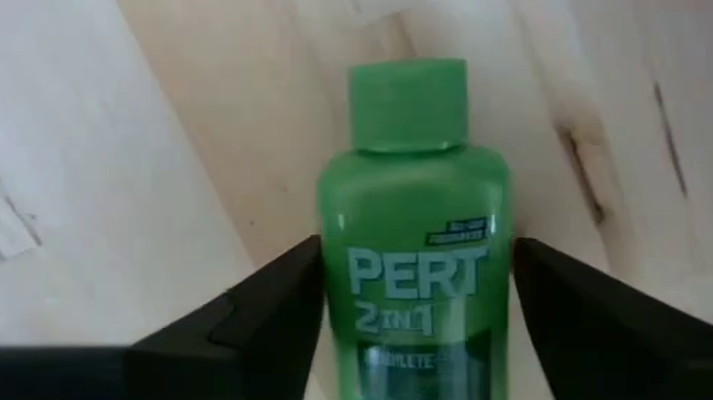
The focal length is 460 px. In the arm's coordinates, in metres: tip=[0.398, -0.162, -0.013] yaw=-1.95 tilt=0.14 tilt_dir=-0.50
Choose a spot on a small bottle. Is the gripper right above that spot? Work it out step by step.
Small bottle: at (412, 260)
Spot straight below the gripper: (422, 256)
Gap right in the picture: about -0.005 m
Gap up in the picture: about 0.010 m
Picture right, in the arm's axes = (cos(yaw), sin(yaw)) = (cos(-1.95), sin(-1.95)) = (-0.370, -0.929)
Picture up, in the arm's axes = (-sin(yaw), cos(yaw)) = (0.929, -0.370)
Move = gap right * picture right + gap up * picture up = -0.005 * (-0.370, -0.929) + 0.010 * (0.929, -0.370) = (0.011, 0.001) m
Target = tip + move = (0.398, -0.162) + (0.011, 0.001) = (0.409, -0.161) m
Distance to move = sqrt(0.011^2 + 0.001^2) = 0.011 m
Lined up (within 0.02 m)? 0.011 < 0.02, so yes
